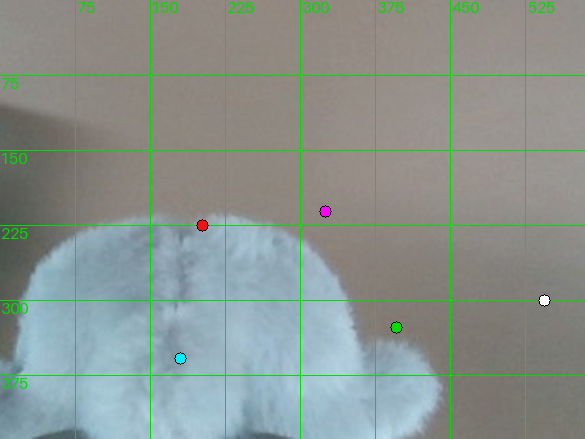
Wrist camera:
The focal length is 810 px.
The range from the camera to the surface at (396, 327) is 448 mm.
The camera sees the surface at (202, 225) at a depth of 170 mm.
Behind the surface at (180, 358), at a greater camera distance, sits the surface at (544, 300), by 322 mm.
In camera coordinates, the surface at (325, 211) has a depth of 435 mm.
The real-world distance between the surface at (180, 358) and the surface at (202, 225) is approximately 40 mm.
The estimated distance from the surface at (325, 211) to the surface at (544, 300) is 130 mm.
